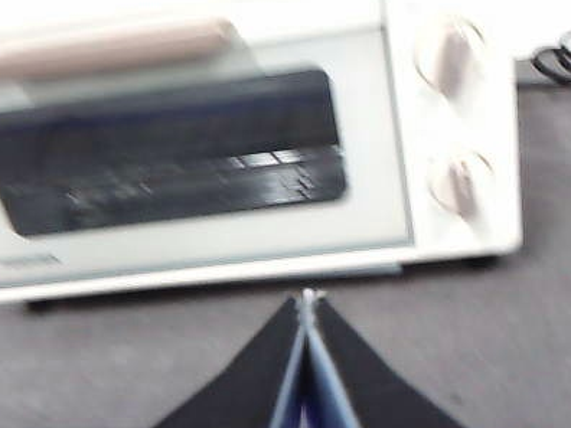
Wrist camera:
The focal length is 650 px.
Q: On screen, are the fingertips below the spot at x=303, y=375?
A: no
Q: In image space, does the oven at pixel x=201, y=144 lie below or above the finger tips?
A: above
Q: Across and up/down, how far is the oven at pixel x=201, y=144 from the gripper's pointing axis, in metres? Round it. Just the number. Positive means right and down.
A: [-0.06, 0.04]
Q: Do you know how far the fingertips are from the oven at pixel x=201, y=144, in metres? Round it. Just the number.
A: 0.26
